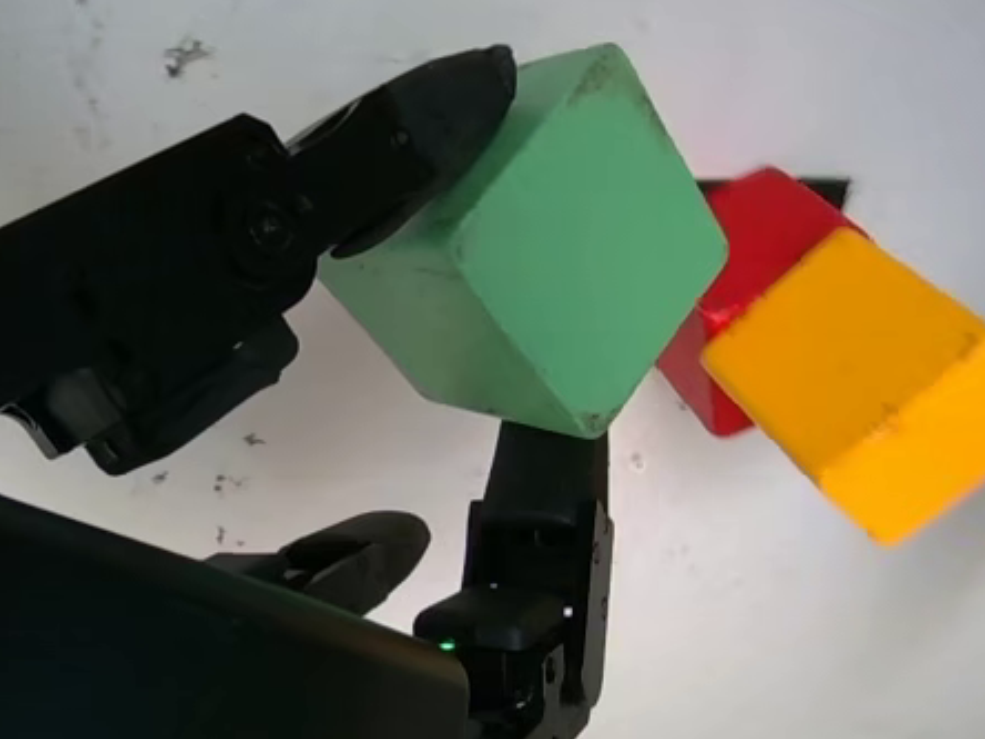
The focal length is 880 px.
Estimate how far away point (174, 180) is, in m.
0.085
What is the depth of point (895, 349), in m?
0.188
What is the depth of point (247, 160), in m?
0.090
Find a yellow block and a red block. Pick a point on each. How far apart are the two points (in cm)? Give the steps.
Yellow block: pixel (895, 396), depth ≈ 18.4 cm
Red block: pixel (770, 218), depth ≈ 23.4 cm
Difference across the image ≈ 5.1 cm
Depth difference = 23.4 − 18.4 = 5.0 cm
Total distance = √(difference across the image² + depth difference²) = √(5.1² + 5.0²) = 7.1 cm
